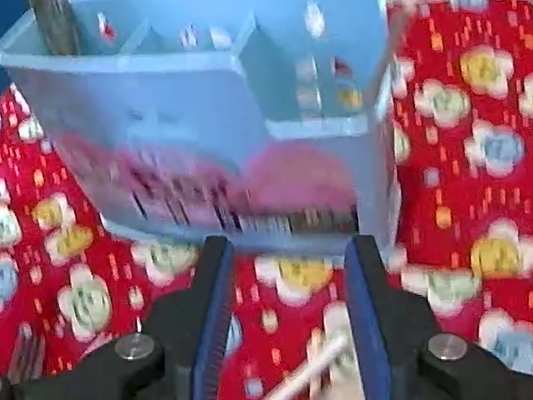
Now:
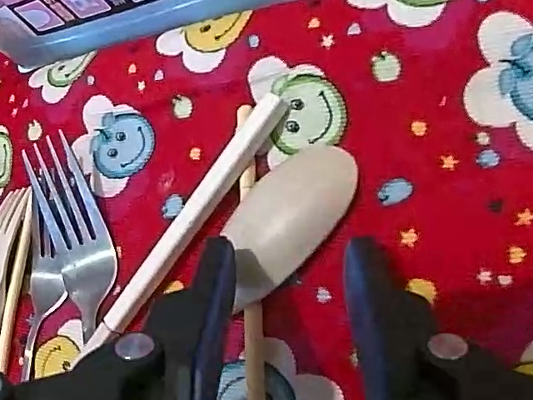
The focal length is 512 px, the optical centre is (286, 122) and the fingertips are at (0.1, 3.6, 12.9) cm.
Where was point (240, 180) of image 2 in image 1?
[310, 386]
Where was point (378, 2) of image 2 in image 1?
[421, 288]
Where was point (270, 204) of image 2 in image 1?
out of view
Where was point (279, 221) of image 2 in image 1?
out of view
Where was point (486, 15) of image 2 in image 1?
[487, 316]
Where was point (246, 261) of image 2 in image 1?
out of view
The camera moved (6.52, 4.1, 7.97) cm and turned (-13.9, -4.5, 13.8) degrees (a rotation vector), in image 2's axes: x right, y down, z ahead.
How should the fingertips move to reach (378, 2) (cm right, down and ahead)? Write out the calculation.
In image 1: (421, 288)
Lens distortion: too large to triangulate
Depth by eye ≈ 15.4 cm
Right of the camera ≈ 2.9 cm
Down from the camera ≈ -3.7 cm
From the fingertips = (right, down, depth) - fingertips = (2.9, -3.7, 15.4) - (0.1, 3.6, 12.9) = (2.8, -7.3, 2.5) cm
Would closing now pinch that exact spot? no
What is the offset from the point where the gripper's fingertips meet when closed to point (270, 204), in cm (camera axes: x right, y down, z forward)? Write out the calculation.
In image 1: out of view, so can't triangulate
Depth by eye ≈ 13.9 cm
Right of the camera = (x - centre x) * depth / focal length = (270 - 286) * 13.9 / 512 = -0.4 cm
Down from the camera = (y - centre y) * depth / focal length = (204 - 122) * 13.9 / 512 = 2.2 cm
From the fingertips = (right, down, depth) - fingertips = (-0.4, 2.2, 13.9) - (0.1, 3.6, 12.9) = (-0.5, -1.4, 1.0) cm
Would closing now pinch that exact spot? maybe
